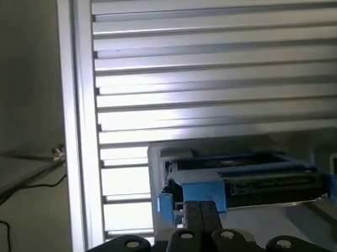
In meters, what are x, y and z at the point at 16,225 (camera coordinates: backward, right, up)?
(-1.219, -0.553, -0.362)

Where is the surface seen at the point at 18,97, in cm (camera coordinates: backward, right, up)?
(-118.7, -53.7, 10.3)

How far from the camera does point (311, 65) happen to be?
13.86 inches

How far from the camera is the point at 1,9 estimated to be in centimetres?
117.0

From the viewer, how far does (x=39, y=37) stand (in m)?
1.17

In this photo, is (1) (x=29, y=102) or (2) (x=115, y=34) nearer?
(2) (x=115, y=34)

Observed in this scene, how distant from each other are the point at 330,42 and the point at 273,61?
0.216 ft

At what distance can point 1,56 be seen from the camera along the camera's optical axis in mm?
1180

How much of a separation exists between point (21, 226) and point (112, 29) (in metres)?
1.09

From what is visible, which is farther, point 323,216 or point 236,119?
point 236,119

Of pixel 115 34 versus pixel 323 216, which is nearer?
pixel 323 216

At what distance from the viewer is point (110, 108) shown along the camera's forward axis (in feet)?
1.19

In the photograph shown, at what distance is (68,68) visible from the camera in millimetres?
358

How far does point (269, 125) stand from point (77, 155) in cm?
21.2

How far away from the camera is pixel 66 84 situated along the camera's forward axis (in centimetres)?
35.9

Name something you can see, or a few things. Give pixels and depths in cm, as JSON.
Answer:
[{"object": "disk", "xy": [259, 183], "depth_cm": 20.9}]

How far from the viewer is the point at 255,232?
1.176 ft

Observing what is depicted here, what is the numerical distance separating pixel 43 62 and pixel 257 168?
1094 millimetres
